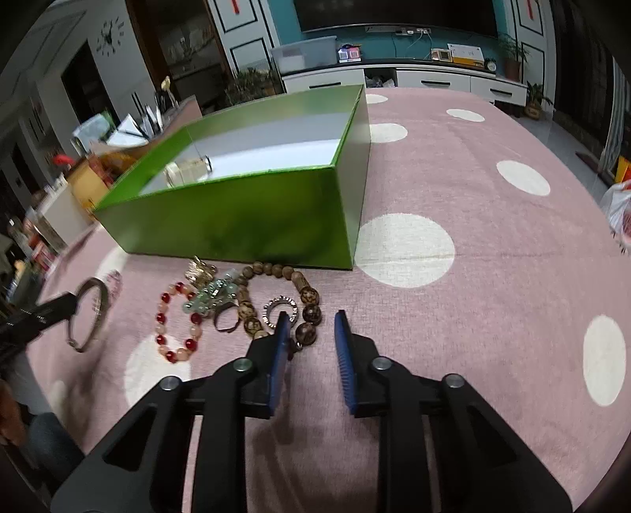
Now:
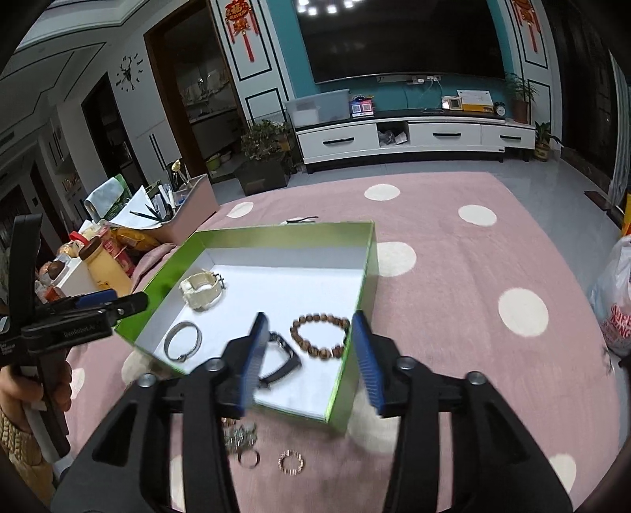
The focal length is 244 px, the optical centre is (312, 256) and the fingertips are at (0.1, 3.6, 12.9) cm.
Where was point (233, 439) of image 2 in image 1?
[208, 292]
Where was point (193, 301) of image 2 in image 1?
[178, 181]
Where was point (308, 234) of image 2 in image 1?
[290, 107]
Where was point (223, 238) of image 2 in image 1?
[208, 126]
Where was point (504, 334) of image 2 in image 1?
[508, 186]
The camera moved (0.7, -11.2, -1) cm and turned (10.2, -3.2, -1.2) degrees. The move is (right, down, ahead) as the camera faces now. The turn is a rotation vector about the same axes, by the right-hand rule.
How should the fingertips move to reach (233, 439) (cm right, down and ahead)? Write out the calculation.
In image 1: (208, 292)
Lens distortion: too large to triangulate
Estimated depth ≈ 15.9 cm
Right of the camera ≈ -6.9 cm
Down from the camera ≈ 15.9 cm
Offset = (right, down, depth) − fingertips = (-6.9, 15.9, 15.9) − (0.1, 3.6, 12.9) = (-7.0, 12.3, 3.0) cm
Between the fingers? no
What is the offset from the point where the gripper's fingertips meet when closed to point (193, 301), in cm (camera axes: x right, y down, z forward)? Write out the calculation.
In image 1: (178, 181)
Lens distortion: too large to triangulate
Estimated depth ≈ 29.9 cm
Right of the camera ≈ -16.2 cm
Down from the camera ≈ 6.2 cm
Offset = (right, down, depth) − fingertips = (-16.2, 6.2, 29.9) − (0.1, 3.6, 12.9) = (-16.3, 2.6, 17.0) cm
Between the fingers? no
